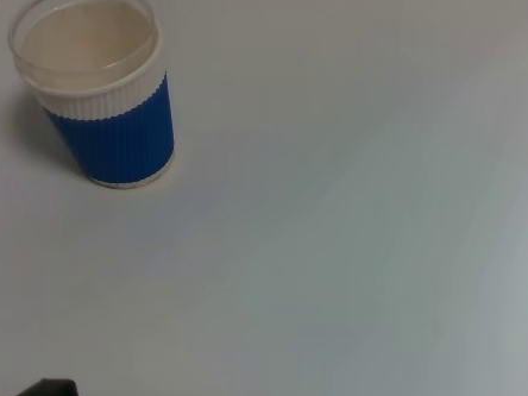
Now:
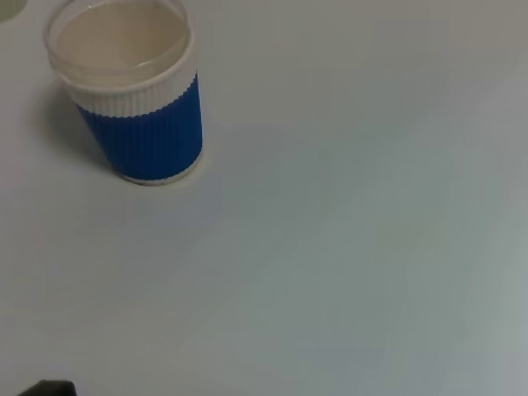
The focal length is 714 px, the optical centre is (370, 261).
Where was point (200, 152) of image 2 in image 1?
[172, 154]
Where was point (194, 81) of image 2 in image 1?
[163, 82]
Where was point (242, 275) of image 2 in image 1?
[216, 277]
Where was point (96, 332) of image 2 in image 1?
[69, 338]
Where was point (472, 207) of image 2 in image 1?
[448, 204]
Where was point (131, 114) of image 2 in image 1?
[99, 117]
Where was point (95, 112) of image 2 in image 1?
[63, 115]
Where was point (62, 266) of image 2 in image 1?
[33, 273]
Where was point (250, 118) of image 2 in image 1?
[222, 119]
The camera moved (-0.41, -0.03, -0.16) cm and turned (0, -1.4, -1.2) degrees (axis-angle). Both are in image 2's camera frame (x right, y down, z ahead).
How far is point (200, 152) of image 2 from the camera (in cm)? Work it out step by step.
In image 1: (172, 154)
Lens distortion: small
Corrected for the turn = (172, 154) rotated by (0, 1.4, 1.2) degrees = (193, 151)
Disparity in x = 193 − 200 = -7 px, too small to triangulate
Depth ≈ 45.1 cm
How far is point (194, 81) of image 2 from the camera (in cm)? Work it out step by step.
In image 1: (163, 82)
Lens distortion: small
Corrected for the turn = (163, 82) rotated by (0, 1.4, 1.2) degrees = (186, 79)
Disparity in x = 186 − 194 = -8 px, too small to triangulate
Depth ≈ 40.2 cm
